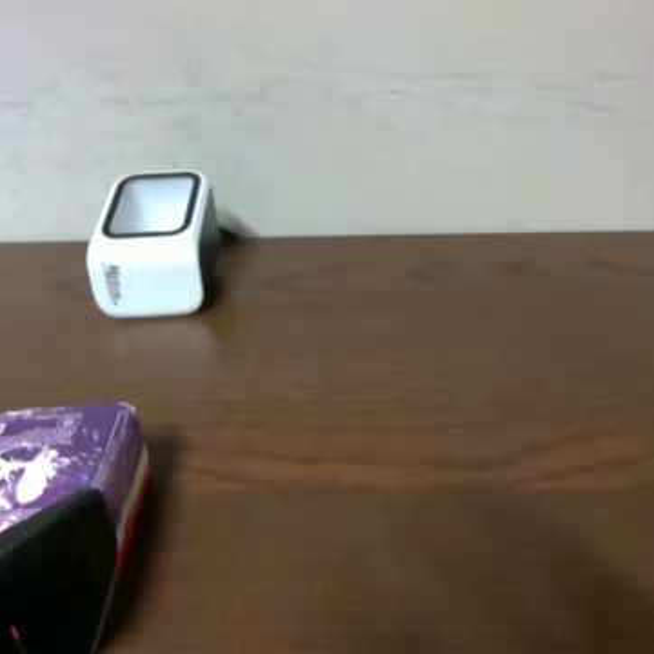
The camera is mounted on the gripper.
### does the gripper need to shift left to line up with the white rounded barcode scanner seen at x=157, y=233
yes

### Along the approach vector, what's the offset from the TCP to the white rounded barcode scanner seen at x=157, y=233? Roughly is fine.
about 0.37 meters

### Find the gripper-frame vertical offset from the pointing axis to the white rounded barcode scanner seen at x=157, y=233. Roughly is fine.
down: 0.05 meters

